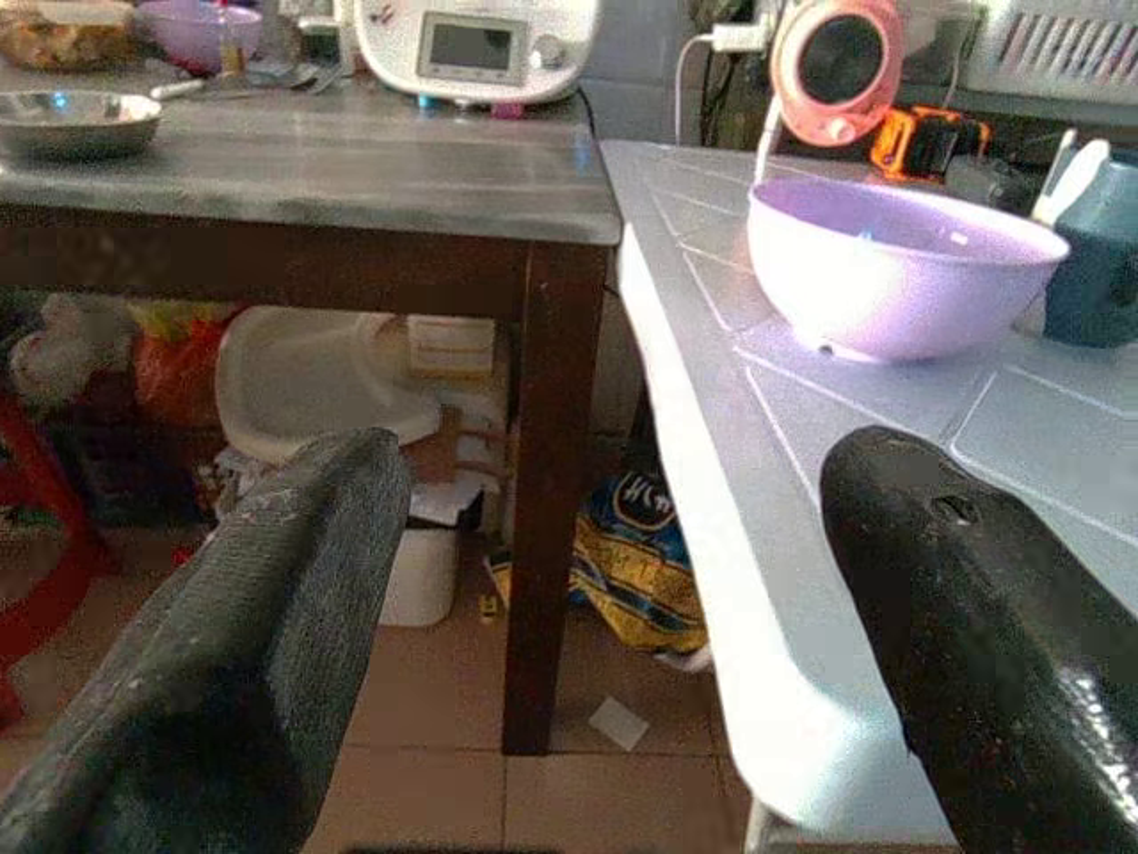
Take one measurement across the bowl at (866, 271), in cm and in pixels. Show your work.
True size ≈ 11.9 cm
Edge pixels: (753, 256), (1037, 294)
Size in pixels = sqrt((1037 - 753)^2 + (294 - 256)^2) = 287 px
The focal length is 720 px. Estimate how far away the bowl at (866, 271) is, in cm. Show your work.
Distance = focal length * true size / size in pixels = 720 * 11.9 / 287 = 29.9 cm
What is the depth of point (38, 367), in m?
1.04
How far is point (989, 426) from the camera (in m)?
0.30
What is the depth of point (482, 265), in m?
0.55
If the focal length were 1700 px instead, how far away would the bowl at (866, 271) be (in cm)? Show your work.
Distance = focal length * true size / size in pixels = 1700 * 11.9 / 287 = 70.5 cm
